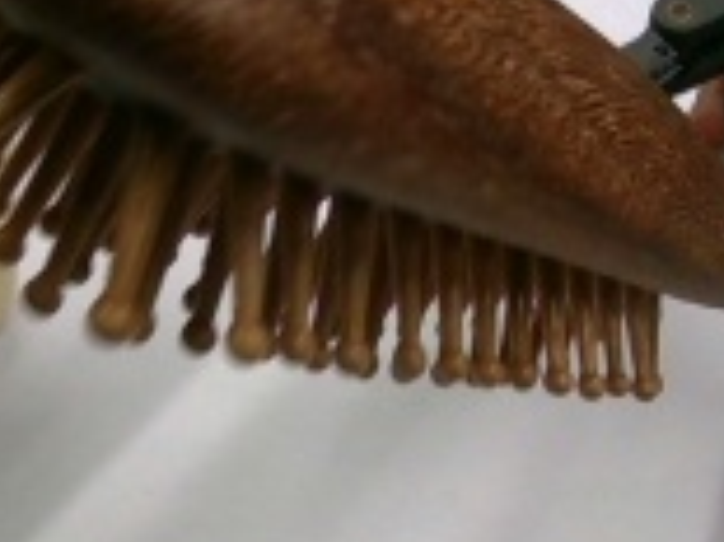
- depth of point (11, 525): 24.5cm.
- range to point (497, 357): 10.9cm.
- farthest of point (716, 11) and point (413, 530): Point (413, 530).
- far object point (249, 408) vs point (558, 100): Point (249, 408).
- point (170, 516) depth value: 25.6cm.
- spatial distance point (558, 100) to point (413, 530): 19.3cm.
